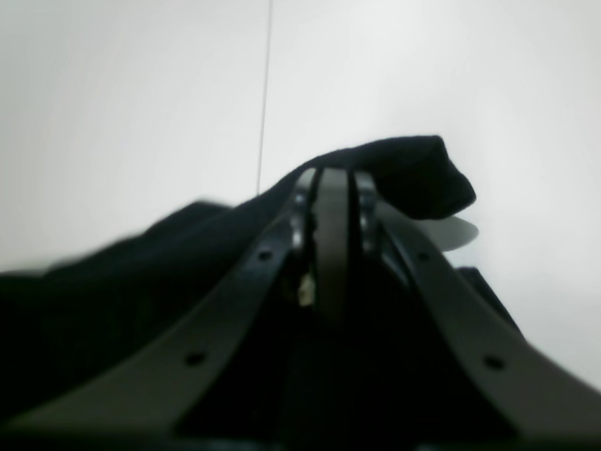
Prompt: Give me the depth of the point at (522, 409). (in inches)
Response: 2in

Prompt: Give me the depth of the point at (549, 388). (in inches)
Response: 2in

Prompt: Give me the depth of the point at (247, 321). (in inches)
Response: 3in

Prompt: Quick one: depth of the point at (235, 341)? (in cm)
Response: 6cm

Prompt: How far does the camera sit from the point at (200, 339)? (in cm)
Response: 7cm

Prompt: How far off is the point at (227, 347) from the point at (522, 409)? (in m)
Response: 0.05m

